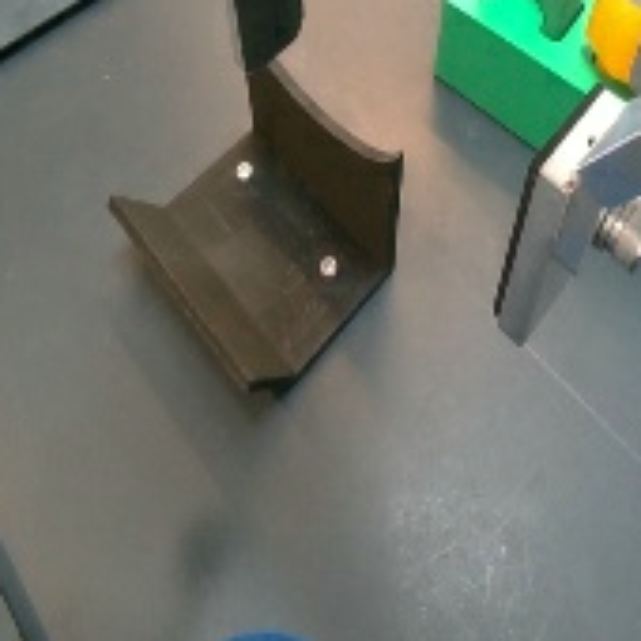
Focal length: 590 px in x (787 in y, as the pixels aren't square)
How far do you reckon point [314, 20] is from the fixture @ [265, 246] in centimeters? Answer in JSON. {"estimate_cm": 16.4}
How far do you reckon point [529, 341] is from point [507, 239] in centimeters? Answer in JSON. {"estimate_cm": 5.3}
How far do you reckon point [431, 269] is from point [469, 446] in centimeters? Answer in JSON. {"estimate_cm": 8.3}
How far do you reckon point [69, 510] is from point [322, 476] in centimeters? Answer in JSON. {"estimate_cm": 12.3}
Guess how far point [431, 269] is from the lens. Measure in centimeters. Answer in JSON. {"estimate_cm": 34.2}
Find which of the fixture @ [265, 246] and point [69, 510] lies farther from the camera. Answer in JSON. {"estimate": "fixture @ [265, 246]"}
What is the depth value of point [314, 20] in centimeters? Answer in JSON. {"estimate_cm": 43.2}
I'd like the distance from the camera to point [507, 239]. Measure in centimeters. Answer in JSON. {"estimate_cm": 34.7}
